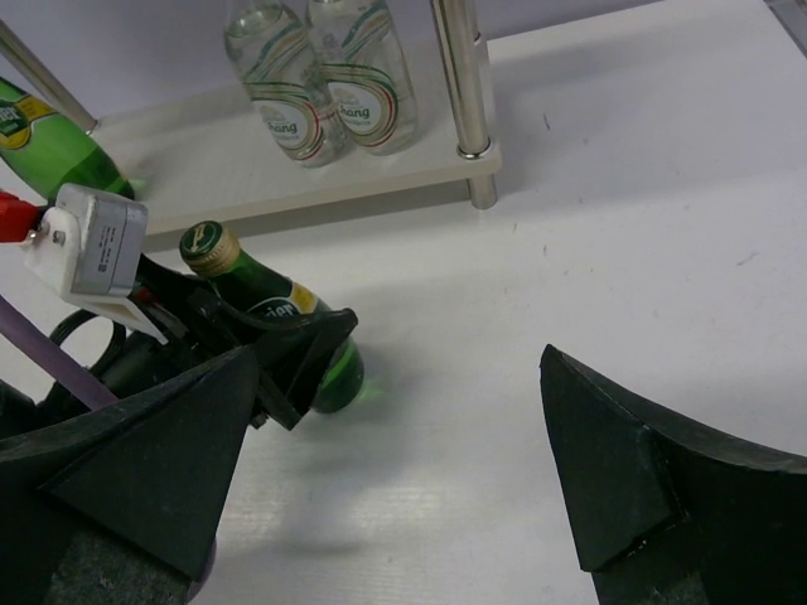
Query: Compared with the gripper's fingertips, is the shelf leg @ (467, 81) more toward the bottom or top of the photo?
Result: top
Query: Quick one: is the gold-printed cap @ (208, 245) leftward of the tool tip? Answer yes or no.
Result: yes
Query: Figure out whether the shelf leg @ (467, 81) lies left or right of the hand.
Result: right
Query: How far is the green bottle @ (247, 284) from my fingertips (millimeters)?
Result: 148 mm
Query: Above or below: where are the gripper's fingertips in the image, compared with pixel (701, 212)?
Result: below
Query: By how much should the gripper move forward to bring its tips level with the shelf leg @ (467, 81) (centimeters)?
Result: 26.1 cm
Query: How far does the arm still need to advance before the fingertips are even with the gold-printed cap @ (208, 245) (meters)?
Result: 0.097 m
